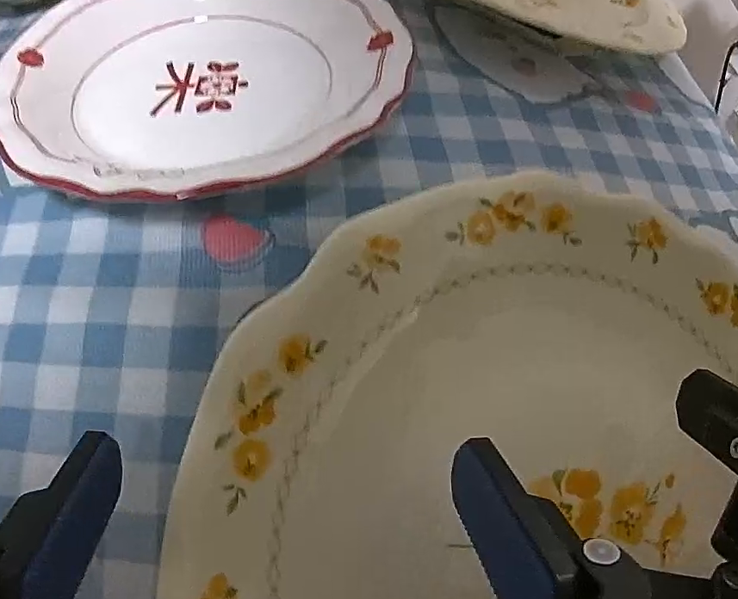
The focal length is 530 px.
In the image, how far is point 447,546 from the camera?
134mm

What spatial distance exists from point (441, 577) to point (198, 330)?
0.339 ft

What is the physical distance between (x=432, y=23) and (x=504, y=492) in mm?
255

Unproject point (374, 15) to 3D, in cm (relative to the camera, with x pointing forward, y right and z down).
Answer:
(21.0, 0.6, -12.4)

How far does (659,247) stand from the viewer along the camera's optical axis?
0.535ft

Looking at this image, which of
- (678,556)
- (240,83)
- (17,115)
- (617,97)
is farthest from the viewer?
(617,97)

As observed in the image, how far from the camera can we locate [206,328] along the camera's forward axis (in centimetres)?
15.9

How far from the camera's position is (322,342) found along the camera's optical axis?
0.133 meters

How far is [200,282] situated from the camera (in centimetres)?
16.6

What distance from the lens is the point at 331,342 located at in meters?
0.135

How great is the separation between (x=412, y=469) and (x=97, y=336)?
105 mm

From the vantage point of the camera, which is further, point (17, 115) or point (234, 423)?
point (17, 115)

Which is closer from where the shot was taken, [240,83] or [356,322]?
[356,322]

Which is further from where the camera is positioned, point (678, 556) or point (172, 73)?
point (172, 73)

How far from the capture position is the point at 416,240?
14.8 centimetres

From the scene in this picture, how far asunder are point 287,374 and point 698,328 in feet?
0.468

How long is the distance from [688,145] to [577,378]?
7.06 inches

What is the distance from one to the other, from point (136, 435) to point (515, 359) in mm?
114

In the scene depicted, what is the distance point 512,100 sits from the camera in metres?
0.235

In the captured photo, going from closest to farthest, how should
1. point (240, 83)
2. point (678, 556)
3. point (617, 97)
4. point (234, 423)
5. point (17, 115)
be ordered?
point (234, 423) → point (678, 556) → point (17, 115) → point (240, 83) → point (617, 97)

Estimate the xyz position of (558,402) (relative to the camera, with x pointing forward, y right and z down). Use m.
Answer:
(0.153, 0.059, 0.031)

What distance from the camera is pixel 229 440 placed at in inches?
4.36

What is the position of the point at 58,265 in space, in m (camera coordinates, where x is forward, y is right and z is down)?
(0.162, -0.108, -0.012)
